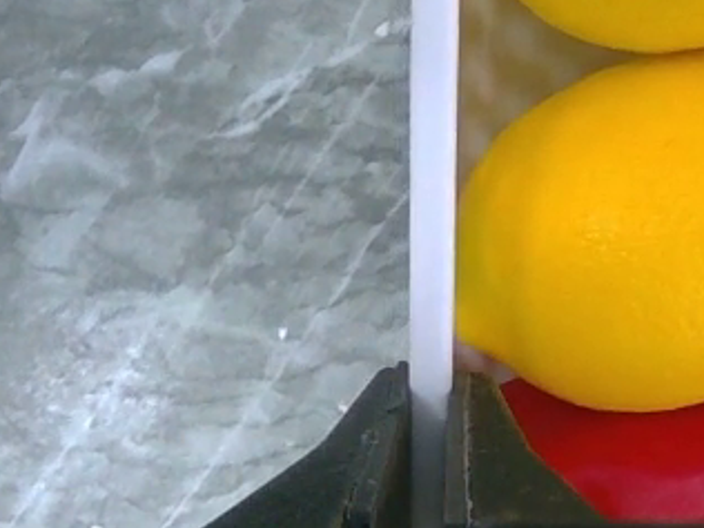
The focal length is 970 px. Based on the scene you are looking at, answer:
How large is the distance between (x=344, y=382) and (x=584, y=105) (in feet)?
0.316

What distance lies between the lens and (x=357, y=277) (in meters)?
0.216

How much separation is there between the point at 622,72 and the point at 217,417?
0.399 feet

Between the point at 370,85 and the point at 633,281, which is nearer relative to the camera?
the point at 633,281

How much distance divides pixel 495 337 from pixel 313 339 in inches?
2.90

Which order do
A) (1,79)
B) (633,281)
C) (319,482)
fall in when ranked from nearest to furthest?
1. (319,482)
2. (633,281)
3. (1,79)

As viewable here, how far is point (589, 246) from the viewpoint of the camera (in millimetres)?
142

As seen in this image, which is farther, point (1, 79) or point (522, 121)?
point (1, 79)

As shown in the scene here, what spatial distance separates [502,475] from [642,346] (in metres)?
0.056

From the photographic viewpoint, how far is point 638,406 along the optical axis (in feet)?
0.499

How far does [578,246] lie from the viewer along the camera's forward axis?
14.3 centimetres

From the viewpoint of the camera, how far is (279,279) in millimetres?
216

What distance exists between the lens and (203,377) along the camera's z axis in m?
0.221

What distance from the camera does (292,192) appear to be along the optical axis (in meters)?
0.211

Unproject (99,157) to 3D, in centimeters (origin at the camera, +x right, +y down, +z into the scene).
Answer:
(-5.2, -2.2, 20.9)

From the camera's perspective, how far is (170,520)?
0.755 feet

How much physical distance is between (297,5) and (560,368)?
3.81 inches

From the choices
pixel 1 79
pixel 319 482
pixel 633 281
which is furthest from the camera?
pixel 1 79

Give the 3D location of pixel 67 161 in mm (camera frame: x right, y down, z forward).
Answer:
(-58, -21, 209)

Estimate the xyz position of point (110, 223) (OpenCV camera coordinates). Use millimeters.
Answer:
(-50, -8, 213)

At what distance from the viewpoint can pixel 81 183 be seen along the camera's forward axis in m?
0.211

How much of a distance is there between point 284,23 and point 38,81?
0.167 ft
